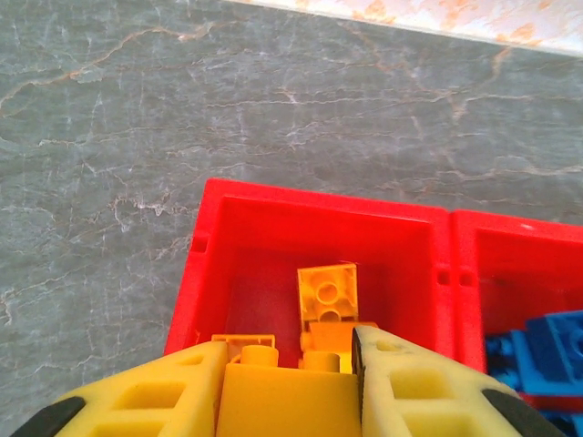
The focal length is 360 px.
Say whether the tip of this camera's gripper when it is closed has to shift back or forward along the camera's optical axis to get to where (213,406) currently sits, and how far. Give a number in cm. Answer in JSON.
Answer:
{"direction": "back", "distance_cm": 2.4}

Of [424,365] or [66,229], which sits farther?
[66,229]

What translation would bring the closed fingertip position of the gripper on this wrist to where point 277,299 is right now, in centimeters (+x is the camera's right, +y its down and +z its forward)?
(-0.7, 1.6, 13.4)

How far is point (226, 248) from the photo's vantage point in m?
0.195

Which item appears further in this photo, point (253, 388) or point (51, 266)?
point (51, 266)

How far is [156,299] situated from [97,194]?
9.1cm

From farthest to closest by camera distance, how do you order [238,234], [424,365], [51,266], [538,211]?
1. [538,211]
2. [51,266]
3. [238,234]
4. [424,365]

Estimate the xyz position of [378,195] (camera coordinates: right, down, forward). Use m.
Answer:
(0.067, -0.018, 0.262)

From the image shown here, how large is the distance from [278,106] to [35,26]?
0.231 metres

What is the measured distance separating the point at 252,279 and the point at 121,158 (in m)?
0.137

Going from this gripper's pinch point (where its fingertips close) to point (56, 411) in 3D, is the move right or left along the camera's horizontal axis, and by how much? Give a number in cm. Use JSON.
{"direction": "left", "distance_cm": 4.0}

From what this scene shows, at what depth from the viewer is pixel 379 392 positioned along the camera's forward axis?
6.2 centimetres

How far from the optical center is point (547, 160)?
27.8 centimetres

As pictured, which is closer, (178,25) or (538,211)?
(538,211)

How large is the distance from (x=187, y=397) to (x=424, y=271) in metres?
0.135

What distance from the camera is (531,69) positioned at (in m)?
0.314

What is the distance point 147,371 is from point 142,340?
166mm

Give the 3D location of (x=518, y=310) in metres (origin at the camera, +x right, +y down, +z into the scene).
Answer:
(0.151, 0.059, 0.230)

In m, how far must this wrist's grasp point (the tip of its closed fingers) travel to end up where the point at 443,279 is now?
0.095

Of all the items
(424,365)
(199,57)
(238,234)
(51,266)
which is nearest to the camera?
(424,365)

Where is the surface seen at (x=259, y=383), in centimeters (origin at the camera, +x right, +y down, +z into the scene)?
(-0.6, 3.6, 7.8)

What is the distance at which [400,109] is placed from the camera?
29.3cm

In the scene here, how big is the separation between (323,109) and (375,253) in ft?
0.449

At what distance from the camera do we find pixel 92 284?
0.232 m

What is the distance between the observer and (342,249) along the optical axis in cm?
21.5

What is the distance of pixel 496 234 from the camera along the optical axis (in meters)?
0.170

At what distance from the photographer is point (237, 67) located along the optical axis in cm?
30.4
